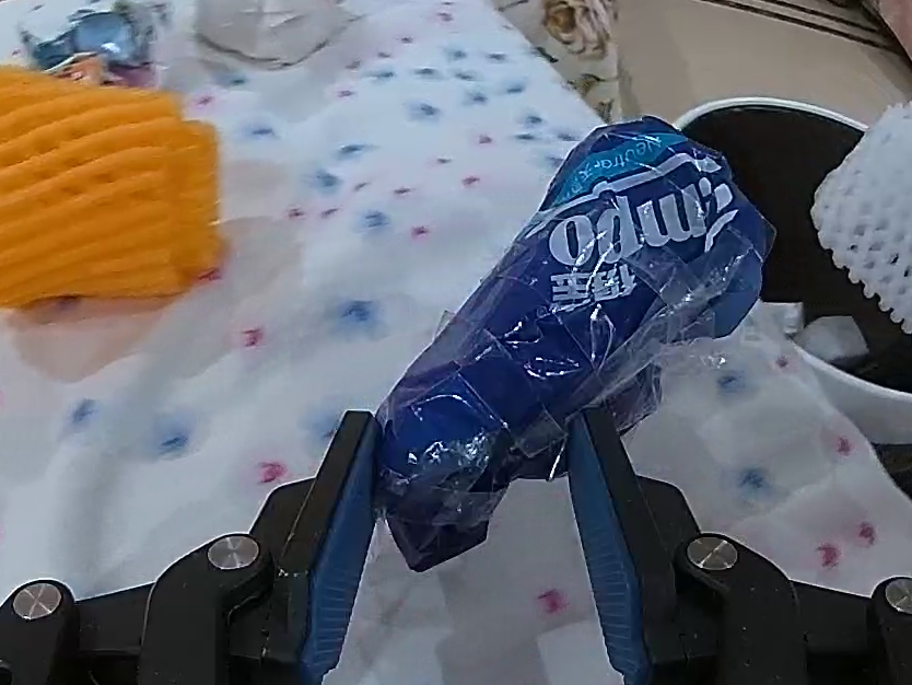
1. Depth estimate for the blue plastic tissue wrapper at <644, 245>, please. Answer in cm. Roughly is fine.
The depth is 12cm.
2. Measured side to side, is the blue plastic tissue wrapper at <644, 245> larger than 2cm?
Yes
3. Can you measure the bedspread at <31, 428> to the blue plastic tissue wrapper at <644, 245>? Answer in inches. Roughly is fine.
6in or so.
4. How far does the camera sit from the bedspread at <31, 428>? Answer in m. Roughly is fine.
0.15m from the camera.
